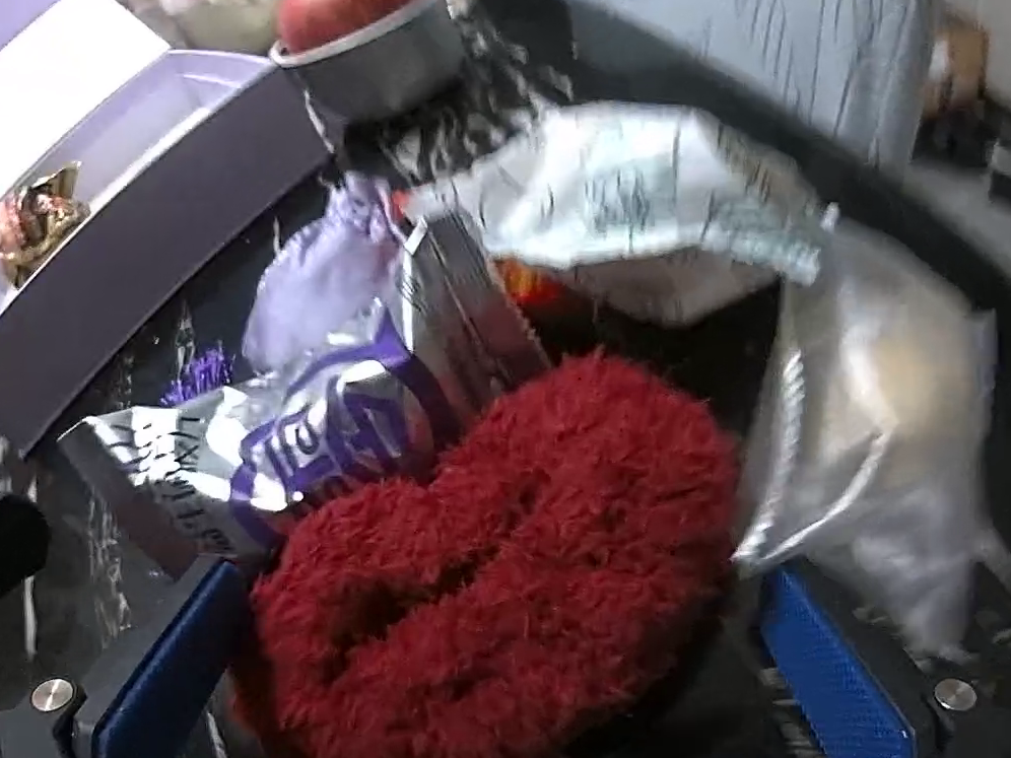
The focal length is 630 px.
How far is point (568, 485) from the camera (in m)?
0.108
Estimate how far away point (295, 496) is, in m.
0.126
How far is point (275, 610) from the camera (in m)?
0.104
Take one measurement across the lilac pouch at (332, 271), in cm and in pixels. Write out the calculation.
True size: about 6.4 cm
Opposite edges: (250, 364), (387, 210)
Size in pixels = sqrt((387 - 250)^2 + (364 - 210)^2) = 206 px
